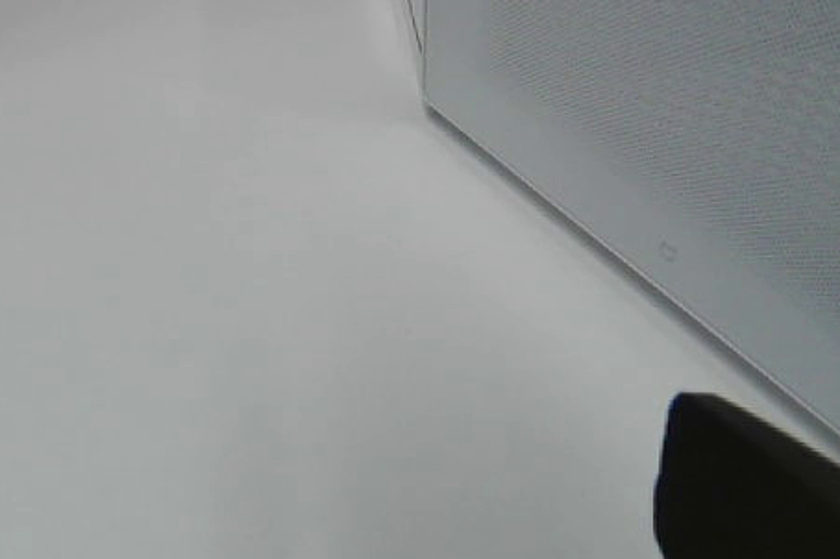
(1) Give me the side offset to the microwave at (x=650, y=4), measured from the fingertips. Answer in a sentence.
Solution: The arm's lateral step to align the jaws with the microwave at (x=650, y=4) is 14.0 centimeters right.
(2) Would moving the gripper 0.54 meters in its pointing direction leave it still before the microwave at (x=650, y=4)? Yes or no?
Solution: no
